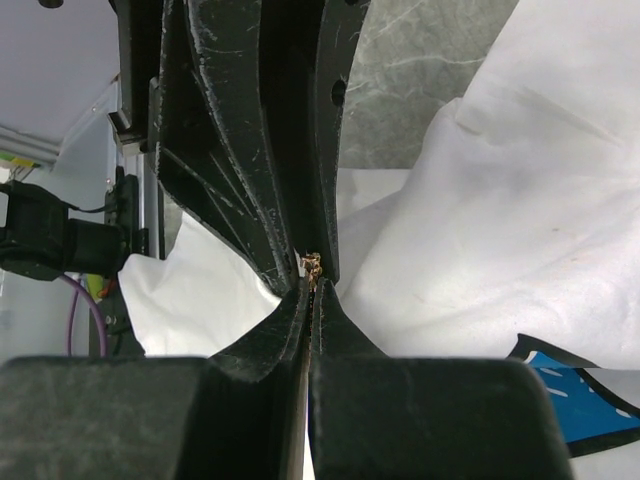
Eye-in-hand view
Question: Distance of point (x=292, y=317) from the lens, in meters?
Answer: 0.101 m

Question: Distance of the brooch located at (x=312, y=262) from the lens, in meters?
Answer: 0.149 m

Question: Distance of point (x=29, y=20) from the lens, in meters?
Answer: 0.502 m

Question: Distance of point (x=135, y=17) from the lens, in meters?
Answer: 0.122 m

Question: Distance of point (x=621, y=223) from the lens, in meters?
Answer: 0.172 m

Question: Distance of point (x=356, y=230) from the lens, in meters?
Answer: 0.196 m

